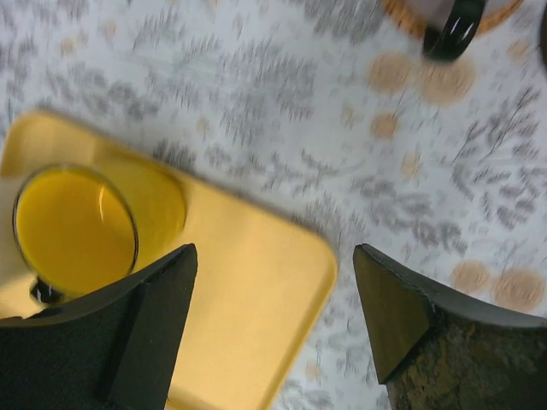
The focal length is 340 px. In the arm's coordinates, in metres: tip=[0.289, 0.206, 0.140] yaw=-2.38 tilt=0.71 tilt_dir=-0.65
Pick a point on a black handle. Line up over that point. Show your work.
Black handle: pixel (447, 44)
Spot straight below the gripper: (297, 203)
Offset right in the image ≈ 0.083 m
Offset up in the image ≈ 0.097 m
Image right, in the arm's axes = (cos(yaw), sin(yaw)) = (cos(-2.38), sin(-2.38)) = (-0.724, -0.690)
Image up, in the arm's axes = (-sin(yaw), cos(yaw)) = (0.690, -0.724)
Move = offset right × image right + offset up × image up = 0.083 × (-0.724, -0.690) + 0.097 × (0.690, -0.724) = (0.007, -0.127) m
Goal = tip + move = (0.289, 0.206) + (0.007, -0.127) = (0.296, 0.079) m
Length of the move = √(0.007² + (-0.127)²) = 0.127 m
Lined up to begin with (within 0.02 m)? 0.127 ≥ 0.02, so no
